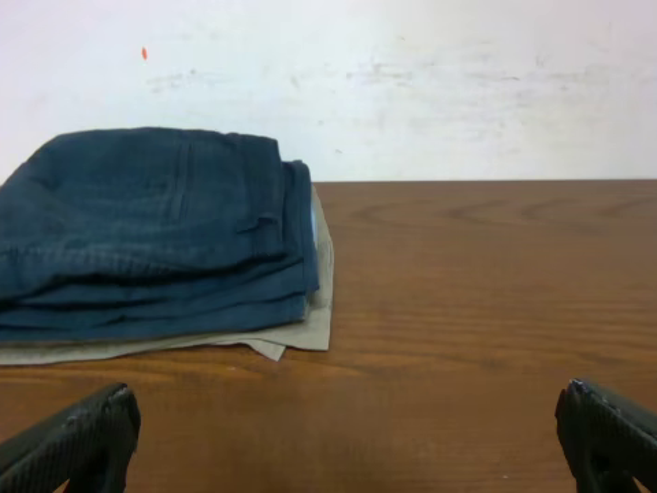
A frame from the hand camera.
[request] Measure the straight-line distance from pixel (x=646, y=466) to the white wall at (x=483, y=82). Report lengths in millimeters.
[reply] 548 millimetres
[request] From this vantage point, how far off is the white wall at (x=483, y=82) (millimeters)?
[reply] 539 millimetres
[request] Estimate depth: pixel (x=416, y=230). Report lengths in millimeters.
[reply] 495 millimetres
